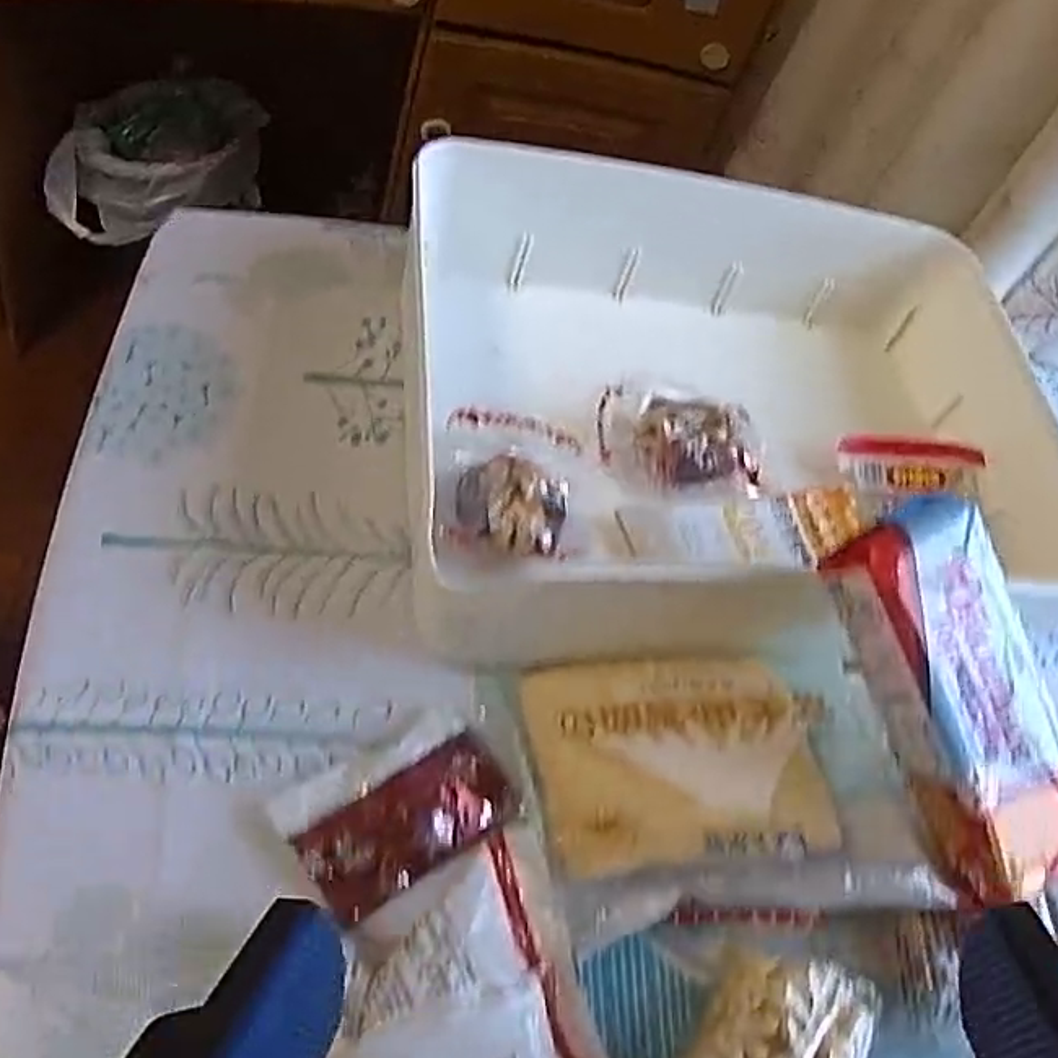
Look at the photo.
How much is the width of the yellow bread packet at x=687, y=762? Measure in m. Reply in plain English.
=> A grasp on the yellow bread packet at x=687, y=762 requires a jaw opening of about 0.104 metres.
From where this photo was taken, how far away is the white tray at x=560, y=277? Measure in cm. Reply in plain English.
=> The white tray at x=560, y=277 lies at roughly 51.0 centimetres from the camera.
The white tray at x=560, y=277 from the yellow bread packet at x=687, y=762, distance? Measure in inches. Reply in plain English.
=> The distance separating the white tray at x=560, y=277 and the yellow bread packet at x=687, y=762 is roughly 11.4 inches.
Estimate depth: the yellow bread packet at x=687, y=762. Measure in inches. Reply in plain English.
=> The estimated depth of the yellow bread packet at x=687, y=762 from the camera is 14.2 inches.
